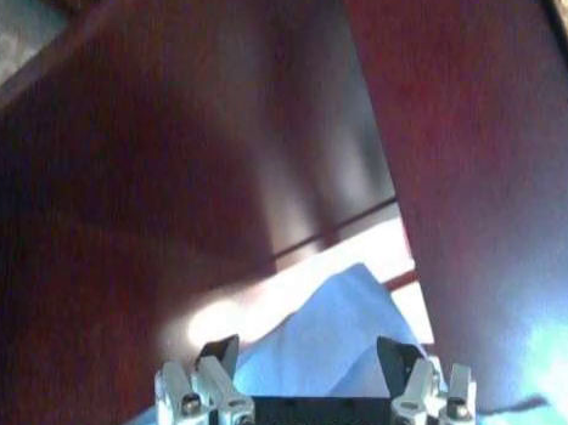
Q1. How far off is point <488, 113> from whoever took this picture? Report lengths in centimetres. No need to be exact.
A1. 26cm.

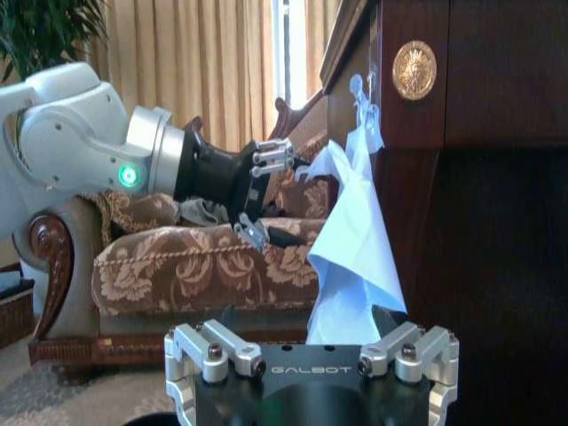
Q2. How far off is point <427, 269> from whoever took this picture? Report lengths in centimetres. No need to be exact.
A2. 33cm.

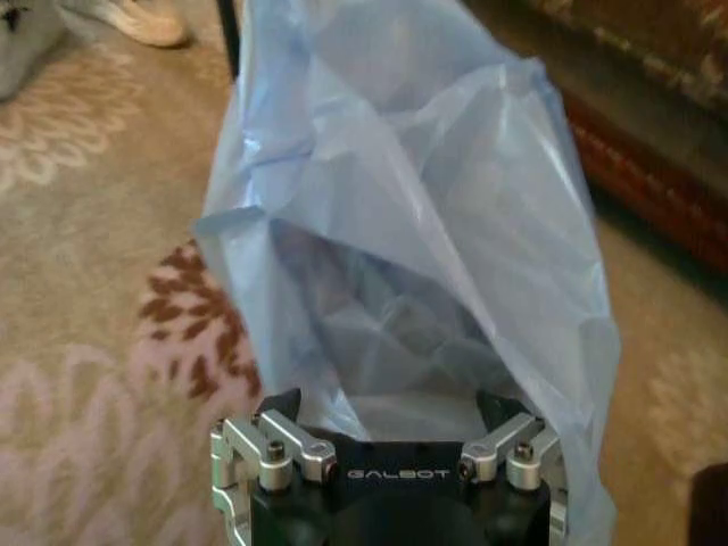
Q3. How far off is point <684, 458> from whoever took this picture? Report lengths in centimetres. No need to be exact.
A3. 52cm.

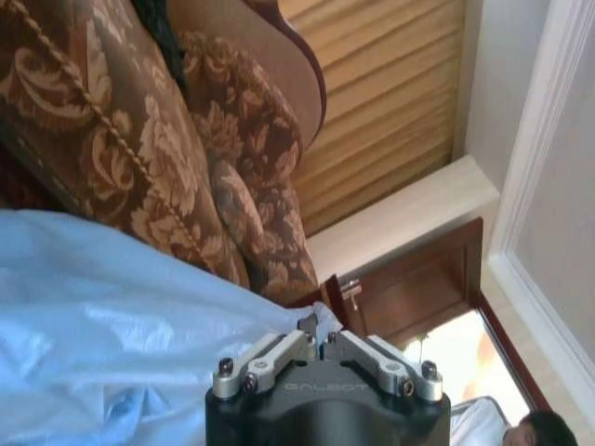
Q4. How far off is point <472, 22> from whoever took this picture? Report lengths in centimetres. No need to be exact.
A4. 250cm.

